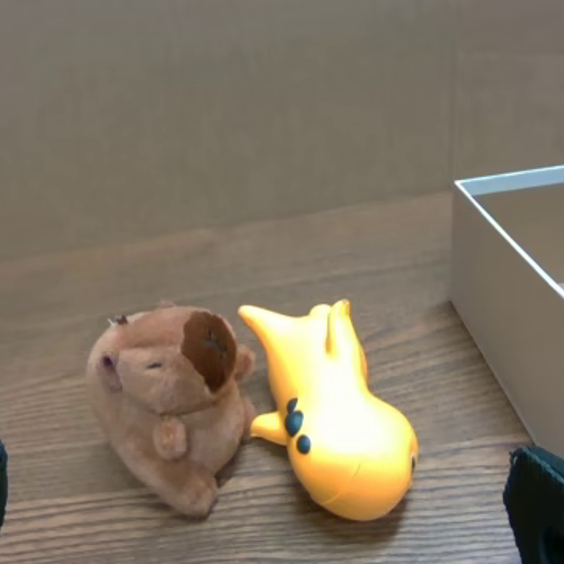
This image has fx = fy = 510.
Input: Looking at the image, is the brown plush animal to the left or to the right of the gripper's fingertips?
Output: left
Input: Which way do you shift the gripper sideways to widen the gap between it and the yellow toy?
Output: left
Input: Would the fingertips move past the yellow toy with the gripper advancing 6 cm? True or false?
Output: false
